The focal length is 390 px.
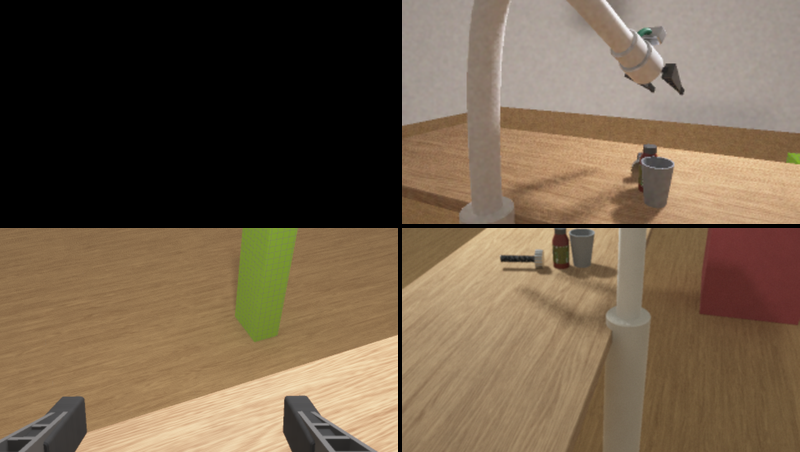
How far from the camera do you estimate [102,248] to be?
2268 mm

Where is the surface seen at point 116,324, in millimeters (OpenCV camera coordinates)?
(-372, -66, 1756)

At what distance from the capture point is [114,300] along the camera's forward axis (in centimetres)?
189.4

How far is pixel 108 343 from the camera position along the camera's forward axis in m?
1.668

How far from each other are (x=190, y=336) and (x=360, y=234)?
4.603 feet

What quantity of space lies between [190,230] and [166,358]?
3.687 feet

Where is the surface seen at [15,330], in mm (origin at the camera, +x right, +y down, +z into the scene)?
(-804, -41, 1723)

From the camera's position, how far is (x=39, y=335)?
1.701m

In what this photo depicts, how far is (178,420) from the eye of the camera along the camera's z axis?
0.399 meters

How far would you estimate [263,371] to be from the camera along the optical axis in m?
1.553

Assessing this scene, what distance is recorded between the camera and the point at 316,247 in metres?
2.294

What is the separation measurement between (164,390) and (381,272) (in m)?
1.378

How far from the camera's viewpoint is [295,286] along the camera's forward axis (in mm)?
1994

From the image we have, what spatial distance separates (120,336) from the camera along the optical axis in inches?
66.83

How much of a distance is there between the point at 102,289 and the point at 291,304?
0.930m

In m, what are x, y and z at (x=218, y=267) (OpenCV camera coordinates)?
(0.103, -0.393, 2.121)
